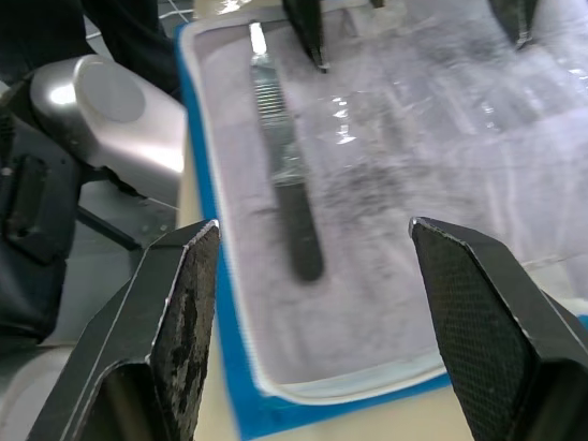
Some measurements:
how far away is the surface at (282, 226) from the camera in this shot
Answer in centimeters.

13.7 centimeters

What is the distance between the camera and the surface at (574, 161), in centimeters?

14.6 centimeters

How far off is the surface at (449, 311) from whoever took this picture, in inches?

3.3 inches

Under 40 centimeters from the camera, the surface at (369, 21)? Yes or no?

yes

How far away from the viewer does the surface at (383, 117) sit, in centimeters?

15.6 centimeters

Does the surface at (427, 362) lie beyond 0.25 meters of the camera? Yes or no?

no

